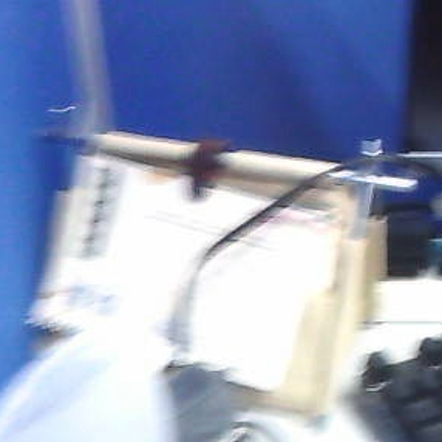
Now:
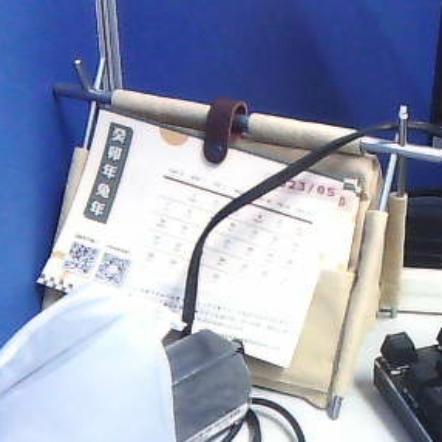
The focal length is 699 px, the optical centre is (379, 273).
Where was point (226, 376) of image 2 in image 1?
[217, 407]
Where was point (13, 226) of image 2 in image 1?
[9, 273]
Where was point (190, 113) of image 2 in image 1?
[174, 154]
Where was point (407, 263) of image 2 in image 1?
[385, 276]
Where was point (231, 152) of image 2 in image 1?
[213, 190]
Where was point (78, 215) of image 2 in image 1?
[67, 256]
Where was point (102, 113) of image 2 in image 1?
[87, 158]
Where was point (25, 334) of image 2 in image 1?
[29, 380]
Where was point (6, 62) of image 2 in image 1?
out of view
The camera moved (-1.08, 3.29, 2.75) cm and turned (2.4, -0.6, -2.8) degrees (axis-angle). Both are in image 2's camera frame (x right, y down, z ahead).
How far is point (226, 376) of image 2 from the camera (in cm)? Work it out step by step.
Match in image 1: (217, 407)
Lens distortion: small
Without the rotation = (217, 407) rotated by (-2.4, 0.6, 2.8) degrees = (216, 429)
Parallax in y = 429 − 376 = 53 px
Pixels from centre = 429 − 273 = 156 px
Depth = (focal length × move down − pixels from centre × move ahead) ÷ parallax = (699 × 3.29 − 156 × 2.75) ÷ 53 = (2299.71 − 429) ÷ 53 = 1870.71 ÷ 53 = 35.3 cm
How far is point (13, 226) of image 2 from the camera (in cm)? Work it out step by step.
Match in image 1: (9, 273)
Lens distortion: small
Without the rotation = (9, 273) rotated by (-2.4, 0.6, 2.8) degrees = (18, 284)
Parallax in y = 284 − 226 = 58 px
Pixels from centre = 284 − 273 = 11 px
Depth = (focal length × move down − pixels from centre × move ahead) ÷ parallax = (699 × 3.29 − 11 × 2.75) ÷ 58 = (2299.71 − 30.25) ÷ 58 = 2269.46 ÷ 58 = 39.1 cm
